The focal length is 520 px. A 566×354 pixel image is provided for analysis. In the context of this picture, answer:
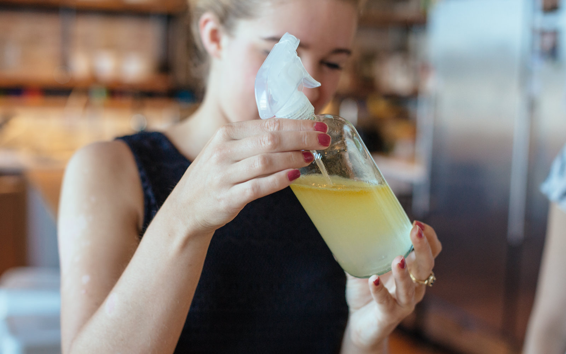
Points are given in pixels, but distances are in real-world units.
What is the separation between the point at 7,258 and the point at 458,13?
2.86 m

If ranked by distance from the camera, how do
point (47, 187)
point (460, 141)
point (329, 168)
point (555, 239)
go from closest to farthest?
point (329, 168), point (555, 239), point (47, 187), point (460, 141)

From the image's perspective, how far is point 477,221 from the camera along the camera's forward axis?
2.87 metres

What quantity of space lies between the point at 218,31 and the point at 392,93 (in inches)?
150

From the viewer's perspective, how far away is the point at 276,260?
2.94ft

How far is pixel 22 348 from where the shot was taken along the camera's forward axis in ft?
4.37

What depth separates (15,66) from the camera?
13.6ft

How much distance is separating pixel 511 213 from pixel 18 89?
12.0 ft

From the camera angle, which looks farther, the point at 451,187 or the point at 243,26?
the point at 451,187

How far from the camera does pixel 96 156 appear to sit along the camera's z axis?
2.71 ft

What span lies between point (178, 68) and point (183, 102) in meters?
0.30

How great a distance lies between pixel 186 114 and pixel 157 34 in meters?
0.84

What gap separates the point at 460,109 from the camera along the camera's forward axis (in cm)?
302

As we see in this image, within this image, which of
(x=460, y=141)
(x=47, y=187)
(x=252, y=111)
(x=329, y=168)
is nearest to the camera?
(x=329, y=168)

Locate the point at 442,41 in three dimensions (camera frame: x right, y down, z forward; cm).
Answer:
(97, -83, 318)

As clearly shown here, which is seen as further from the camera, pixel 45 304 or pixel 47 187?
pixel 47 187

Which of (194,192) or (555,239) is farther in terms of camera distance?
(555,239)

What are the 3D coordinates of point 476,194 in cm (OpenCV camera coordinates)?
(108, 10, 288)

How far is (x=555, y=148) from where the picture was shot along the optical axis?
243 cm

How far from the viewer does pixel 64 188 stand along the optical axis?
83cm

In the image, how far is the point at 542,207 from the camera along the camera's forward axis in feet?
8.16

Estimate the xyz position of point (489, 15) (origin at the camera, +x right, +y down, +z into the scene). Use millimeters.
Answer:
(1120, -880, 2824)

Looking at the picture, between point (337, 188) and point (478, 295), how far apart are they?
8.21 ft
